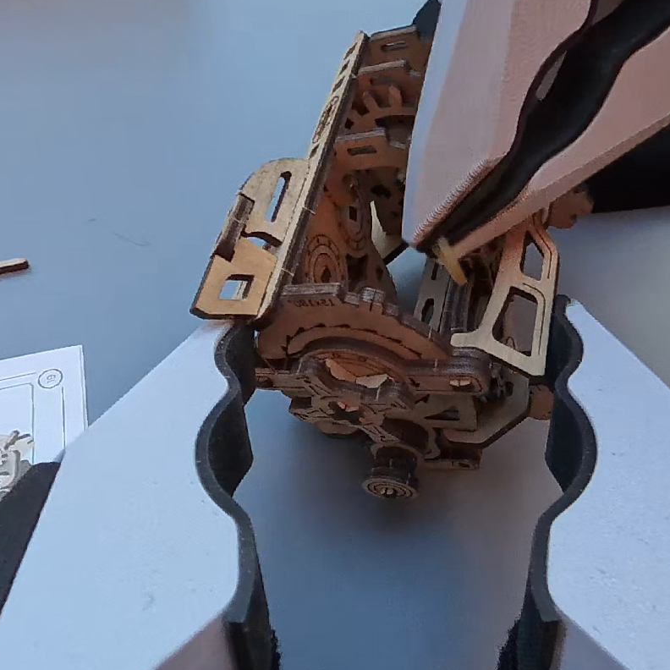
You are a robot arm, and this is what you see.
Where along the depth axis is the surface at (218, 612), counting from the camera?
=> Approx. 7.2 centimeters.
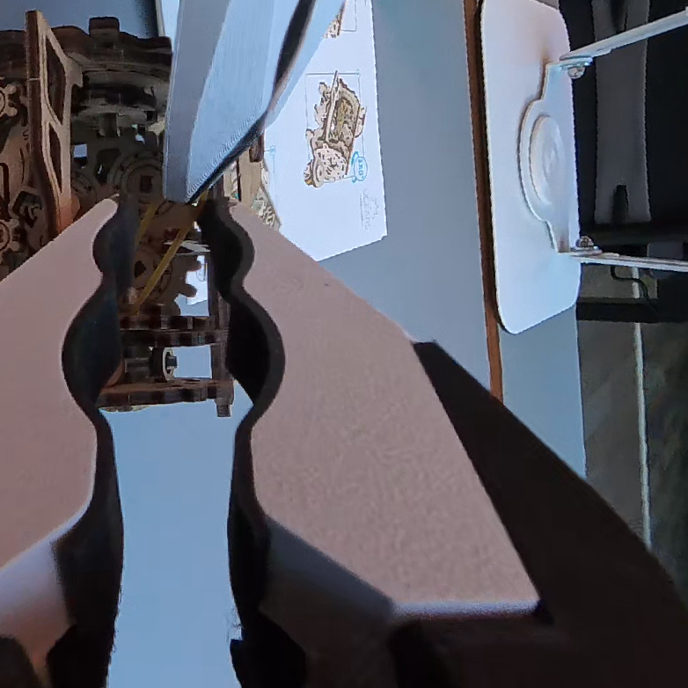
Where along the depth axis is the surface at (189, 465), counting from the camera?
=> Approx. 25.8 centimeters.
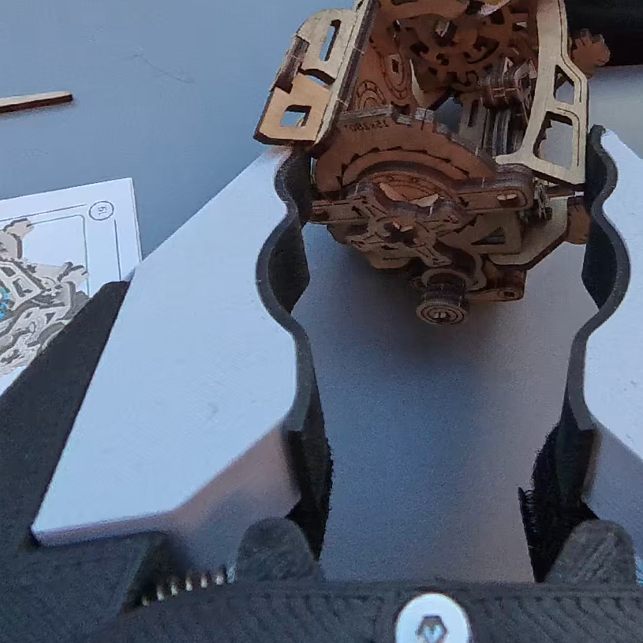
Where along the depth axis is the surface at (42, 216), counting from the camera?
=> Approx. 19.3 centimeters.
